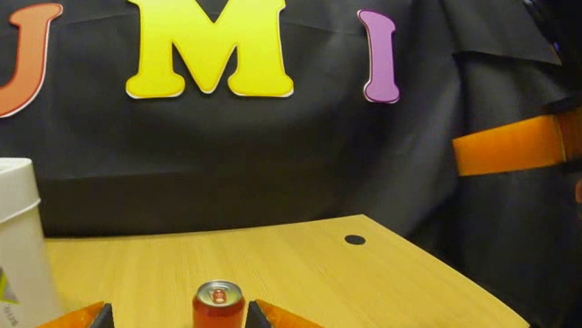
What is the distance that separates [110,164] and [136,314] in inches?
13.06

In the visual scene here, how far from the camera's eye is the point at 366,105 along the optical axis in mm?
717

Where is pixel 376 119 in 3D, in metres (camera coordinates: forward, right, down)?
(0.742, 0.236, -0.135)

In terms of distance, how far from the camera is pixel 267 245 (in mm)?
596

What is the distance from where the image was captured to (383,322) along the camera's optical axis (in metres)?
0.380

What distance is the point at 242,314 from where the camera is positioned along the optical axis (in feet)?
0.927

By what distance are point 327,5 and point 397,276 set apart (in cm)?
69.9

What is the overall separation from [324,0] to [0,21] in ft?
2.500

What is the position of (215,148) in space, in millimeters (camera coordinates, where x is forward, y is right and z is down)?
(566, -152, -36)

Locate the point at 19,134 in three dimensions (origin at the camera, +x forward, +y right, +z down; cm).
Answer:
(37.4, -51.7, -8.8)

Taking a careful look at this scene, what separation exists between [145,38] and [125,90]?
130mm

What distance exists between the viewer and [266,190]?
0.652 m

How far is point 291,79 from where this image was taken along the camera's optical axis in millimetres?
615

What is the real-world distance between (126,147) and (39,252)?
1.134ft

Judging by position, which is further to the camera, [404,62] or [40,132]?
[404,62]

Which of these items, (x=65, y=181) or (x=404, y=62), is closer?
(x=65, y=181)

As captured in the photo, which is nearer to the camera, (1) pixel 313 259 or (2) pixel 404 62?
(1) pixel 313 259

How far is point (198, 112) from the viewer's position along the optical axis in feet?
1.762

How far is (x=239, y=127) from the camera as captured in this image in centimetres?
58.0

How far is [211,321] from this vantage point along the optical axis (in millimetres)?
263

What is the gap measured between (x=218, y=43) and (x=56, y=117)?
37.0 cm
